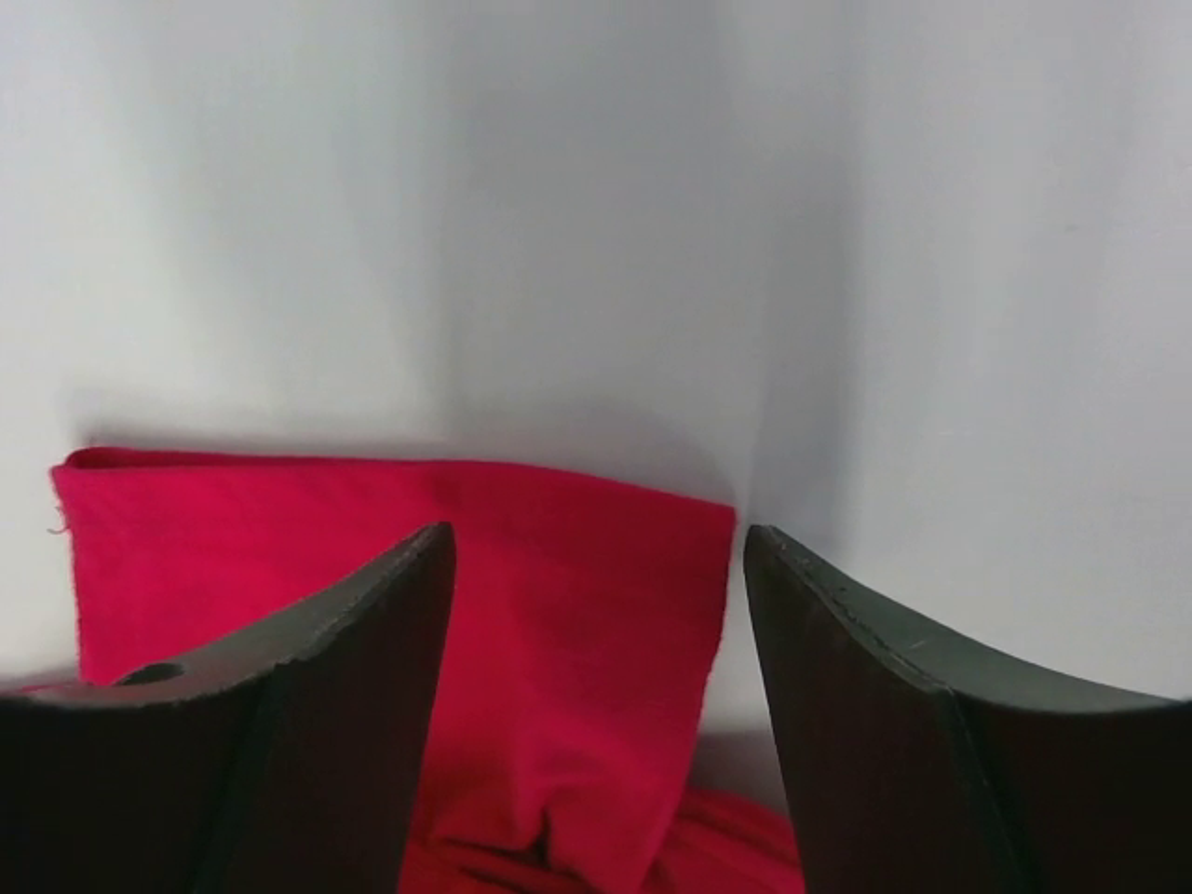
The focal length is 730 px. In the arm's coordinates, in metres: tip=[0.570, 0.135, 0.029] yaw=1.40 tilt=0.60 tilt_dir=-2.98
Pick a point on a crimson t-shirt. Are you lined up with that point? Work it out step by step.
Crimson t-shirt: pixel (559, 617)
Where the gripper would land if it went straight down: (604, 523)
Error right in the picture ≈ -0.009 m
Error up in the picture ≈ -0.022 m
Picture right, in the arm's axes = (cos(yaw), sin(yaw)) = (cos(1.40), sin(1.40)) = (0.170, 0.985)
Picture up, in the arm's axes = (-sin(yaw), cos(yaw)) = (-0.985, 0.170)
Move = error right * picture right + error up * picture up = -0.009 * (0.170, 0.985) + (-0.022) * (-0.985, 0.170) = (0.020, -0.013) m
New position = tip + move = (0.570, 0.135) + (0.020, -0.013) = (0.590, 0.122) m
Length of the move = sqrt(0.020^2 + (-0.013)^2) = 0.024 m
Lined up (within 0.02 m)? 0.024 >= 0.02, so no
